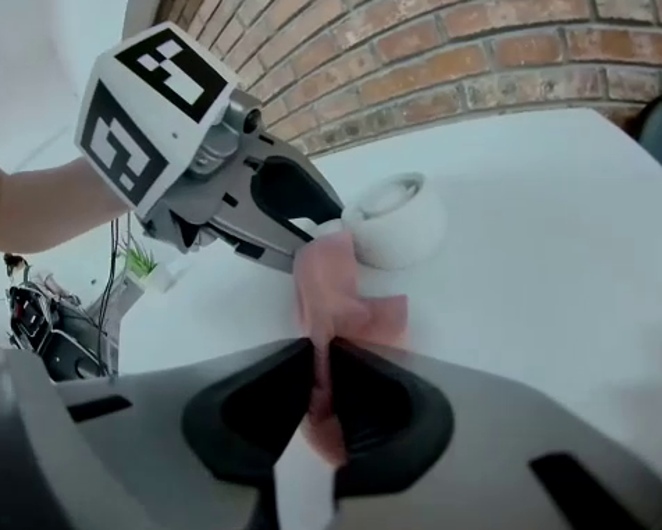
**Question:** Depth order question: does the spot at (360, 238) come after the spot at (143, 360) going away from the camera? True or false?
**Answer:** false

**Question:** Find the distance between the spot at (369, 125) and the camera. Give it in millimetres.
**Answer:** 367 millimetres

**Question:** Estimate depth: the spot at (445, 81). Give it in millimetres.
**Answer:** 236 millimetres

